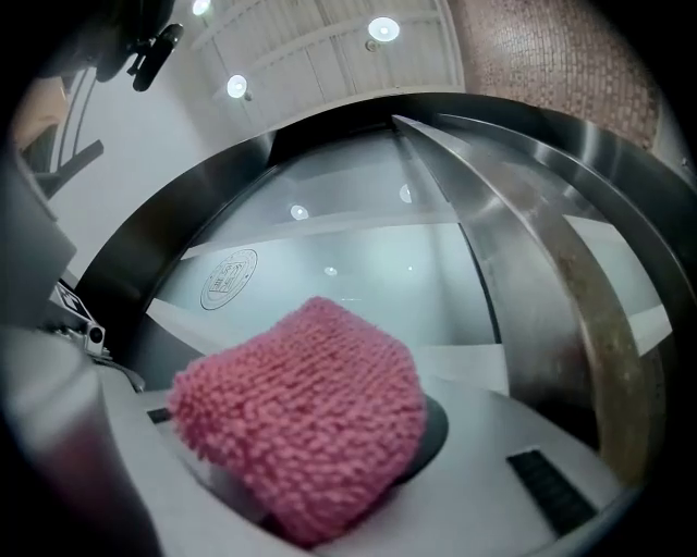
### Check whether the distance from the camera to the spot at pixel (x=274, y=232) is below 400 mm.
yes

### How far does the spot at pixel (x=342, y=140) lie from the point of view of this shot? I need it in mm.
Close to 824 mm.

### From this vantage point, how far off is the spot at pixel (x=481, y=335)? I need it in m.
It's roughly 0.097 m from the lens.

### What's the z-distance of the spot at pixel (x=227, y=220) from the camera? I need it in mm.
That's 441 mm.

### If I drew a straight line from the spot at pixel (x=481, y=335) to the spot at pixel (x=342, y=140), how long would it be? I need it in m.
Estimated: 1.145 m.

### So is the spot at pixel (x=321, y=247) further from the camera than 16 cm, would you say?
yes

